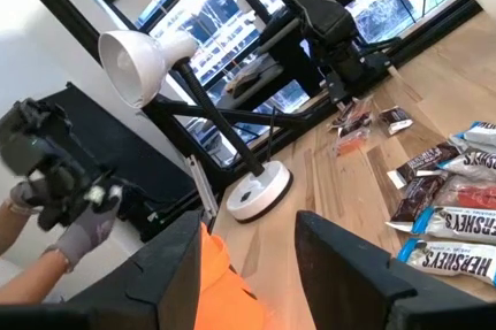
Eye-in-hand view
how far ahead along the gripper direction is the dark brown candy bar at (443, 152)
Options: 420 mm | 272 mm | 114 mm | 176 mm
Answer:
272 mm
The dark brown candy bar at (443, 152), left or right of the fingertips, and how much?
Options: 225 mm right | 225 mm left
Answer:
225 mm right
